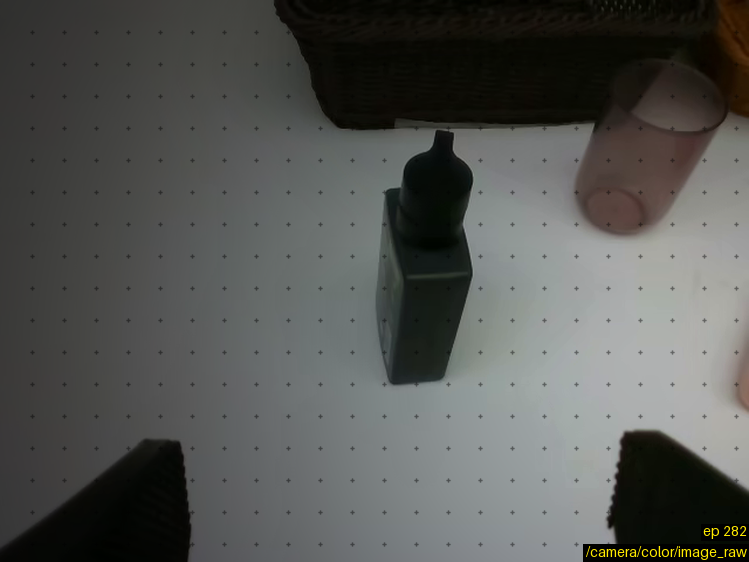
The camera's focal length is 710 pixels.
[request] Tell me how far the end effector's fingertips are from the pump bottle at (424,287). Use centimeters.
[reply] Around 21.2 cm, I'd say.
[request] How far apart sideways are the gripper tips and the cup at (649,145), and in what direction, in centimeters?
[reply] From here, 15.9 cm to the right.
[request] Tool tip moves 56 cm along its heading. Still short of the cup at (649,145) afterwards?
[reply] nope
